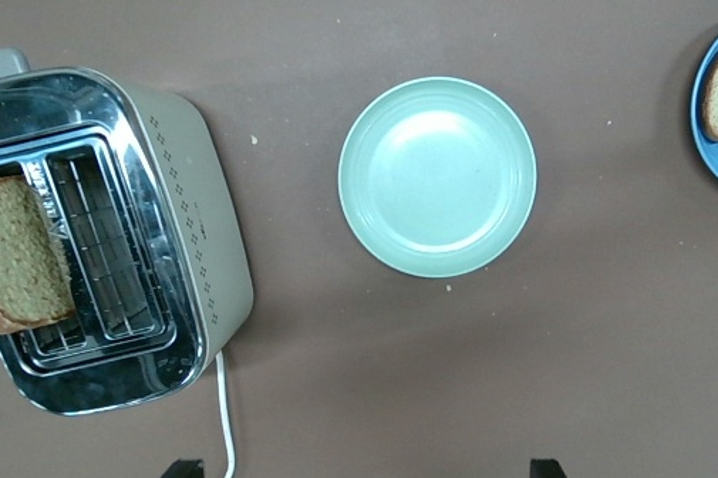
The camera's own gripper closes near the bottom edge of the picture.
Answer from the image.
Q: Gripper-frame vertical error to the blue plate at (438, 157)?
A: Move 13.4cm up.
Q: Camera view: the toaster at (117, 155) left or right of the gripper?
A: Pretty sure it's left.
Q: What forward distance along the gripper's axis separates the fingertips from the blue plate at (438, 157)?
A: That'd be 41.3cm.
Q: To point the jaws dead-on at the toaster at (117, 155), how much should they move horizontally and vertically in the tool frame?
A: Move the gripper 19.0cm left and 11.7cm up.
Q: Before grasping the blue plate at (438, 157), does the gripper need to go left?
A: no
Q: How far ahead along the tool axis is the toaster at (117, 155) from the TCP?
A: I'd say 22.7cm.
